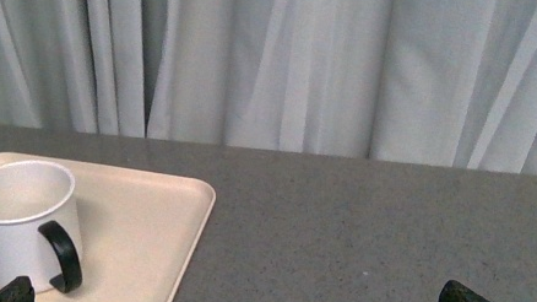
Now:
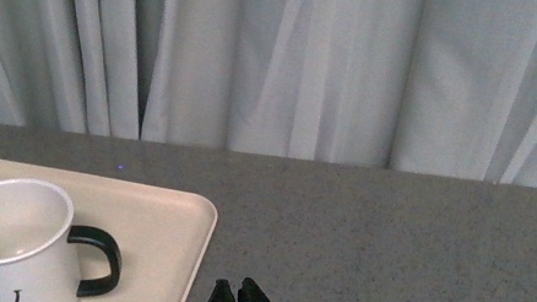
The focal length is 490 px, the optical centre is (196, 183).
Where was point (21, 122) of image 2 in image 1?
[38, 124]
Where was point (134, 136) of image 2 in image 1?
[140, 135]
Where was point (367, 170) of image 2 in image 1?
[349, 159]
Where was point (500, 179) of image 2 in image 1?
[467, 165]
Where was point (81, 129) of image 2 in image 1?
[93, 129]
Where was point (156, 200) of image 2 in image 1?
[161, 187]
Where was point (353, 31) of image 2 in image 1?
[331, 35]
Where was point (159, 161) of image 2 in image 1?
[164, 155]
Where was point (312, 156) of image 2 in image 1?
[299, 149]
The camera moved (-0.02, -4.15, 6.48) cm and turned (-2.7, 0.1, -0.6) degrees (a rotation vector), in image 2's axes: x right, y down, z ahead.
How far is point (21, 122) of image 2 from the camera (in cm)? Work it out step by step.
In image 1: (38, 124)
Lens distortion: small
With the camera's turn undone = (38, 124) rotated by (2.7, -0.1, 0.6) degrees = (37, 99)
Parallax in y = 99 - 122 = -23 px
Pixels from centre = 99 - 183 = -84 px
Depth = (focal length * move down - pixels from centre * move ahead) / parallax = (490 * (-4.15) - (-84) * 6.48) / (-23) = (-2033.5 - (-544.32)) / (-23) = -1489.18 / (-23) = 64.7 cm
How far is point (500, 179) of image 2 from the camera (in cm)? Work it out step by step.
In image 1: (467, 165)
Lens distortion: small
With the camera's turn undone = (467, 165) rotated by (2.7, -0.1, 0.6) degrees = (467, 145)
Parallax in y = 145 - 179 = -34 px
Pixels from centre = 145 - 183 = -38 px
Depth = (focal length * move down - pixels from centre * move ahead) / parallax = (490 * (-4.15) - (-38) * 6.48) / (-34) = (-2033.5 - (-246.24)) / (-34) = -1787.26 / (-34) = 52.6 cm
